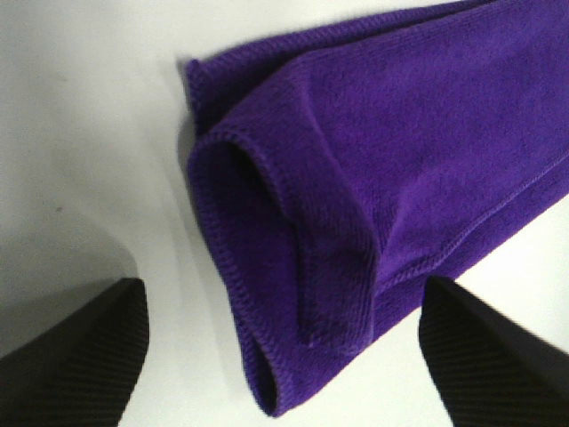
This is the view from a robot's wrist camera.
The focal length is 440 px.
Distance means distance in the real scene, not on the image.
Distance (the point at (412, 392), the point at (61, 305)):
6.3 in
Distance (the point at (297, 238), the point at (268, 280)):
0.6 in
Distance (the point at (205, 388), the point at (75, 361)):
2.7 in
the point at (75, 361) depth value:
3.2 in
the point at (205, 388) depth value:
5.6 in
larger camera distance the point at (268, 280) or the point at (61, 305):
The point at (268, 280)
